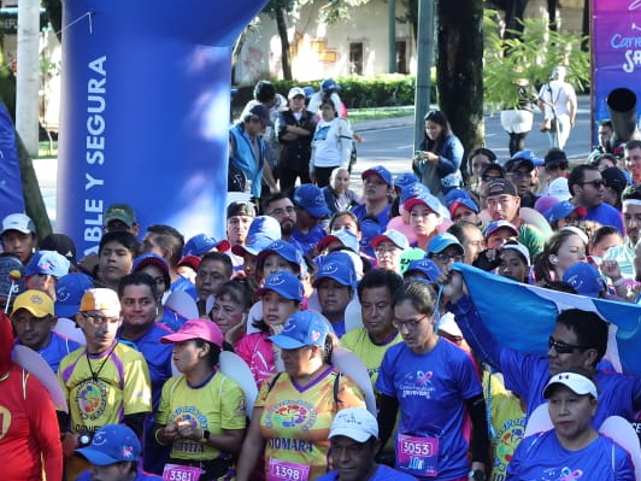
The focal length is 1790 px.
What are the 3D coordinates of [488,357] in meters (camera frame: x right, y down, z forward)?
(0.76, 0.53, 8.06)

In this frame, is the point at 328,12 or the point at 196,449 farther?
the point at 328,12

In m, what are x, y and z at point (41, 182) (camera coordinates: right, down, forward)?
(-4.37, -0.91, 28.48)

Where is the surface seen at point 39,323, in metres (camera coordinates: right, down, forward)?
(-1.37, 0.41, 8.85)

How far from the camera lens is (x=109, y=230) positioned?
11.5 metres

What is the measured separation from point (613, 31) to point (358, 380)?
443 inches

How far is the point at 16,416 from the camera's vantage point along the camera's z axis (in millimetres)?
8101

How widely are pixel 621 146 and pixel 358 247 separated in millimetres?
7416

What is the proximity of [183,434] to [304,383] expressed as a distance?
621 mm

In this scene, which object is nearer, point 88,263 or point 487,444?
point 487,444

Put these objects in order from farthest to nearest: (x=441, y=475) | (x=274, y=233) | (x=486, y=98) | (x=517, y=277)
(x=486, y=98) > (x=274, y=233) > (x=517, y=277) > (x=441, y=475)

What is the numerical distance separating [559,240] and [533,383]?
251cm

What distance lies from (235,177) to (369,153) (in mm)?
16274

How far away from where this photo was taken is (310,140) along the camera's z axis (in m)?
19.0

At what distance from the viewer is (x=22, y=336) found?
29.0ft

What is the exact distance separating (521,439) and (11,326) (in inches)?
102

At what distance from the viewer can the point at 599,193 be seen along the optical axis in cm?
1273

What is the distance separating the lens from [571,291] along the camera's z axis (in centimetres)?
821

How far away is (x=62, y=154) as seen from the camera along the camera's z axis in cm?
1291

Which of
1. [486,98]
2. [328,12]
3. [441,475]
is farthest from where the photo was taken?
[328,12]

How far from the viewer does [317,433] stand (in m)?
7.98

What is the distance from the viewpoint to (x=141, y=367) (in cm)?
847

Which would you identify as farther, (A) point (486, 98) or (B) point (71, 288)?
(A) point (486, 98)
